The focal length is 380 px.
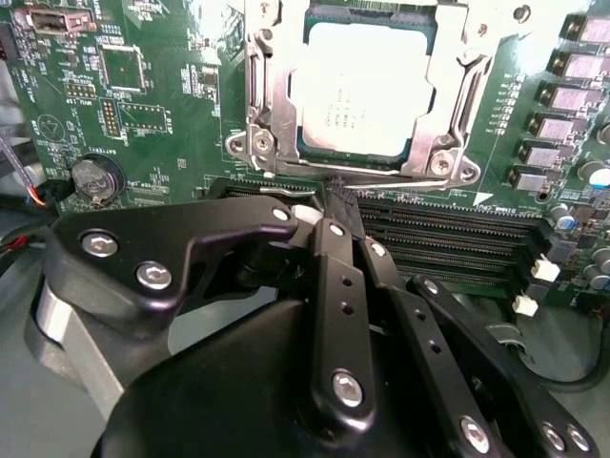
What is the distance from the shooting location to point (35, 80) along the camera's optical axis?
6.06 inches

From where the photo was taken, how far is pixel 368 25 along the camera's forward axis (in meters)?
0.12

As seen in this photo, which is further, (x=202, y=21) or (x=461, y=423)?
(x=202, y=21)

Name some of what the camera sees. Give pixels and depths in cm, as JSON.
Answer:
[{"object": "round coin battery", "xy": [94, 176], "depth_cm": 16.9}, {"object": "cpu cover", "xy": [266, 91], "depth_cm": 13.7}]

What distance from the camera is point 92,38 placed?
14.1 centimetres

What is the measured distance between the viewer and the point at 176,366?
64mm

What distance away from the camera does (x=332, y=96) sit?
0.13 m

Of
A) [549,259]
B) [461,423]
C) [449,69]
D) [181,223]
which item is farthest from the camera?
[549,259]

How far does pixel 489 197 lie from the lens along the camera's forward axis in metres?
0.15

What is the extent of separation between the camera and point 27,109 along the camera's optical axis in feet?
0.53

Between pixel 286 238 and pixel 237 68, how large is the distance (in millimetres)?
70

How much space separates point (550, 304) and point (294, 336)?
6.18 inches

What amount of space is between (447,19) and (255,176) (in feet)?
0.30

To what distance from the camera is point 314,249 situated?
0.363 ft

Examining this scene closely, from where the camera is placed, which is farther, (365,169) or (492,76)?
(365,169)

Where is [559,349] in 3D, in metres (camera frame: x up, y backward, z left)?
(-0.054, -0.162, -0.111)

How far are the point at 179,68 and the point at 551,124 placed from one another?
0.14 metres

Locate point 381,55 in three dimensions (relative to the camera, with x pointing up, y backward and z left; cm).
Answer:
(5.6, -12.4, -2.6)
